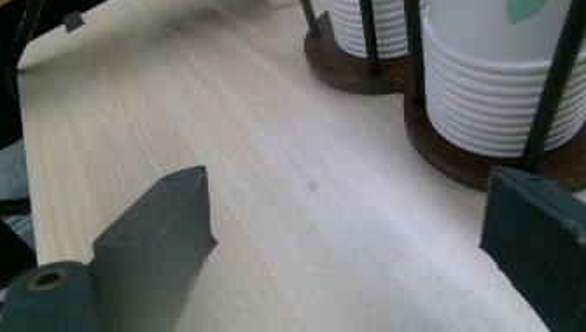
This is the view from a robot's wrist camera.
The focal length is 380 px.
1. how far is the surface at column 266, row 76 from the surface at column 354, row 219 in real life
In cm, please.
Estimated: 13.6 cm.
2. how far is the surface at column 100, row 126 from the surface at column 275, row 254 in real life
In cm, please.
Estimated: 19.1 cm.
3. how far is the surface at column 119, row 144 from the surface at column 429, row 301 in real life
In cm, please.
Estimated: 22.6 cm.
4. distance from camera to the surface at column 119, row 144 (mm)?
Looks like 273 mm.
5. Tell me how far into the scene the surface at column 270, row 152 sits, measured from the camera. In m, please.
Approximately 0.225 m.
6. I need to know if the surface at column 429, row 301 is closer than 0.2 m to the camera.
Yep.
